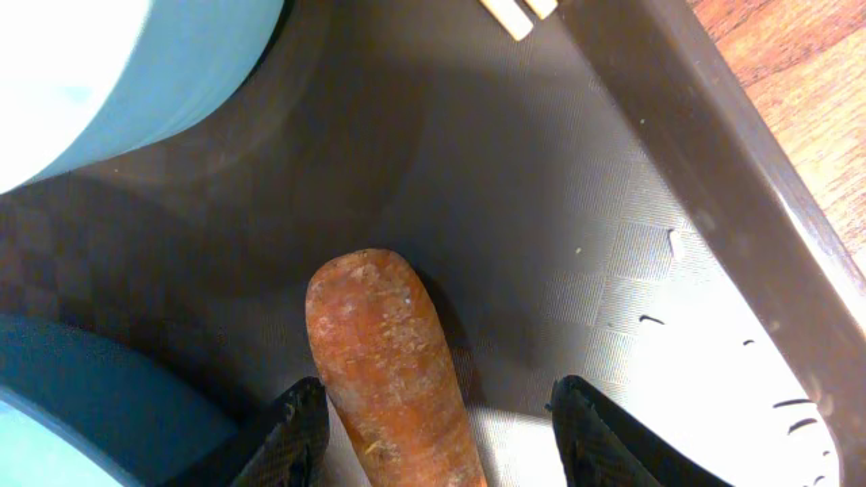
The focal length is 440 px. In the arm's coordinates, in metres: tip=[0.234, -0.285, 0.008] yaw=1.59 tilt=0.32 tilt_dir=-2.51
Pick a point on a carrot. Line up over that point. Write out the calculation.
Carrot: pixel (376, 337)
Spot straight below the gripper: (432, 400)
Gap right in the image ≈ -0.008 m
Gap up in the image ≈ 0.020 m
Image right, in the arm's axes = (cos(yaw), sin(yaw)) = (cos(1.59), sin(1.59)) = (-0.019, 1.000)
Image up, in the arm's axes = (-sin(yaw), cos(yaw)) = (-1.000, -0.019)
Move = gap right * image right + gap up * image up = -0.008 * (-0.019, 1.000) + 0.020 * (-1.000, -0.019) = (-0.020, -0.008) m
Target = tip + move = (0.234, -0.285) + (-0.020, -0.008) = (0.214, -0.293) m
Length of the move = sqrt((-0.020)^2 + (-0.008)^2) = 0.022 m
Already lined up (within 0.02 m)? 0.022 >= 0.02, so no
